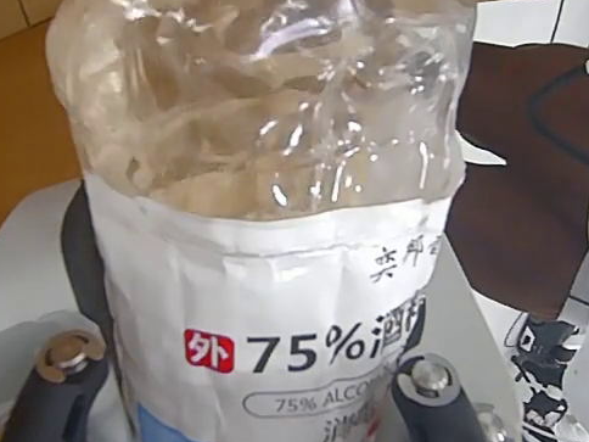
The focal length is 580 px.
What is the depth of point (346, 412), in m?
0.099
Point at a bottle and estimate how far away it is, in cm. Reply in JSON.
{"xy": [259, 63], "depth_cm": 7.5}
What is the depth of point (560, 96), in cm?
76.9
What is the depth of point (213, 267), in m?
0.081
